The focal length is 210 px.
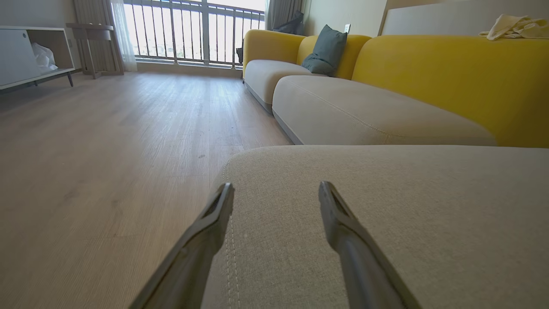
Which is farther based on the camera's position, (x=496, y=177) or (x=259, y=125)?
(x=259, y=125)

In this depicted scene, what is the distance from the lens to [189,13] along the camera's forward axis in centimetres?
281.2

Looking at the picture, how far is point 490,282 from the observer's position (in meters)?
0.166

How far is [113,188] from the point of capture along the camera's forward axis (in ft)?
2.526

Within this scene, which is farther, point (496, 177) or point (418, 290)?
point (496, 177)

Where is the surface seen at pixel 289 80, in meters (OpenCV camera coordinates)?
(0.088, -0.450, 1.295)

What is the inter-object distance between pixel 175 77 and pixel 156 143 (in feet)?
6.534

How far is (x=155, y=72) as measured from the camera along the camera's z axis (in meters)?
2.910

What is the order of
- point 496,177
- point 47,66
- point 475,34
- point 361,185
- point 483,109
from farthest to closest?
point 47,66 → point 475,34 → point 483,109 → point 496,177 → point 361,185

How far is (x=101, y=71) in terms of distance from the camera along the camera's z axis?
2.480 m

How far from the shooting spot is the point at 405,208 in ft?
0.793

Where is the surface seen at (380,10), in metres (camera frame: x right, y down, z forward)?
(0.825, -1.132, 1.635)

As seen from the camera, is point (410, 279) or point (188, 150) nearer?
point (410, 279)

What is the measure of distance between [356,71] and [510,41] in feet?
2.866

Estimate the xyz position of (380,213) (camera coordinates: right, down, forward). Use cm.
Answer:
(11.6, 6.4, 23.4)

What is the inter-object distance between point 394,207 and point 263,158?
0.633 feet

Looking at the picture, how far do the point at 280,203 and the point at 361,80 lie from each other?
1.462 meters

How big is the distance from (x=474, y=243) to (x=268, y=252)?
0.661 feet

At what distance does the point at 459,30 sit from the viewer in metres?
1.080

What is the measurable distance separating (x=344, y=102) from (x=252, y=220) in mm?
717

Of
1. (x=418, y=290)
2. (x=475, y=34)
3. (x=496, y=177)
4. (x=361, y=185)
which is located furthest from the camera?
(x=475, y=34)

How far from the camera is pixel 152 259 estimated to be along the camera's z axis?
1.787 ft

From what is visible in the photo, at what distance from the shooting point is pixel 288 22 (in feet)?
9.372
